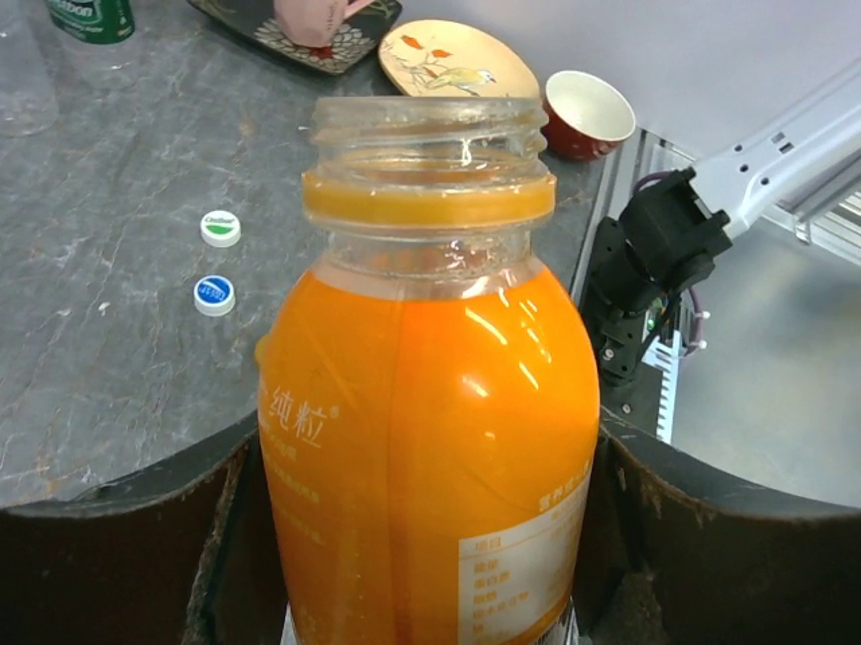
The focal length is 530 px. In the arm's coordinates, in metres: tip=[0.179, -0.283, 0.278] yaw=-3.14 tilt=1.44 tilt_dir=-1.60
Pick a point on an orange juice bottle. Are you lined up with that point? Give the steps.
Orange juice bottle: at (428, 376)
Spot straight below the gripper: (432, 389)
Error right in the picture: about -0.018 m
Error up in the picture: about -0.032 m, ignoring height (the point only appears above the landing spot because of the viewpoint)
Picture right, in the arm's axes = (cos(yaw), sin(yaw)) = (cos(-3.14), sin(-3.14)) = (-1.000, -0.002)
Picture up, in the arm's axes = (-sin(yaw), cos(yaw)) = (0.002, -1.000)
Move = error right * picture right + error up * picture up = -0.018 * (-1.000, -0.002) + (-0.032) * (0.002, -1.000) = (0.018, 0.032) m
Goal = tip + move = (0.179, -0.283) + (0.018, 0.032) = (0.197, -0.251) m
Length of the move = sqrt(0.018^2 + 0.032^2) = 0.037 m
Lined up (within 0.02 m)? 0.037 >= 0.02, so no
